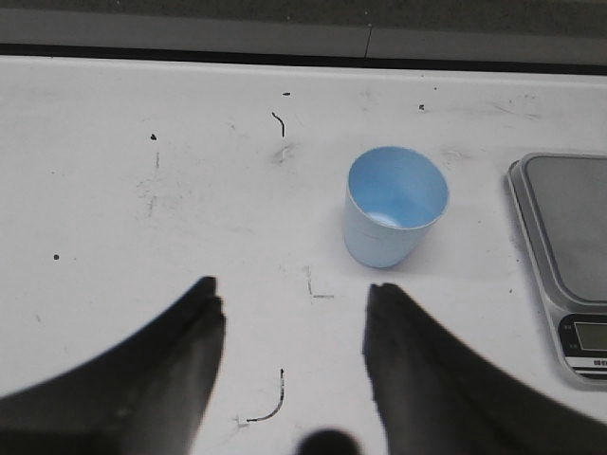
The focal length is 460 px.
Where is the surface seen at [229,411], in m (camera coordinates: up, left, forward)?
(-0.142, 0.052, 0.324)

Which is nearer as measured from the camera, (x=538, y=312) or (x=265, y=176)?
(x=538, y=312)

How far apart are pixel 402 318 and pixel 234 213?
326 millimetres

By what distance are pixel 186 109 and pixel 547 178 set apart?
1.148 ft

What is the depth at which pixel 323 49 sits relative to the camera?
1.703ft

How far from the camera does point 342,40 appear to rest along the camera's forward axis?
508mm

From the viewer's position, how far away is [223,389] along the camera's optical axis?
1.091 feet

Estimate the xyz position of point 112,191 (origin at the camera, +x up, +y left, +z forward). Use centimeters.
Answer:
(1.3, 17.2, 41.8)

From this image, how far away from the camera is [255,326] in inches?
14.13

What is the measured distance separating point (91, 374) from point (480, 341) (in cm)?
34.5

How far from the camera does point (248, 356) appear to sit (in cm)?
34.6

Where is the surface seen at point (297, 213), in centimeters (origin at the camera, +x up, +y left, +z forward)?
(-0.7, 0.6, 42.0)

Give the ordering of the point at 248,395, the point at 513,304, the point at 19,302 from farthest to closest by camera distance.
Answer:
the point at 513,304, the point at 19,302, the point at 248,395

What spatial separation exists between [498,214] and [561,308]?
0.337ft

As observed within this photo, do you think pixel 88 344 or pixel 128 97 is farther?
pixel 128 97

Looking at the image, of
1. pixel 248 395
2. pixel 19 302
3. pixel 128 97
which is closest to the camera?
pixel 248 395

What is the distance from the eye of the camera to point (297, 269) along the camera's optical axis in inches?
15.32

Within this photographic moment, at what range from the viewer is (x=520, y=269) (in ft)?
1.316

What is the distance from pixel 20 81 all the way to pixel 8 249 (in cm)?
20.2

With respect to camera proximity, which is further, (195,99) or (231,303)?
(195,99)

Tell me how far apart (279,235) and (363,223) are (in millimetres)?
93

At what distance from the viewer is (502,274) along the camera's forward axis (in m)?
0.398

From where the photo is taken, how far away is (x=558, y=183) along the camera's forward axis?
407mm
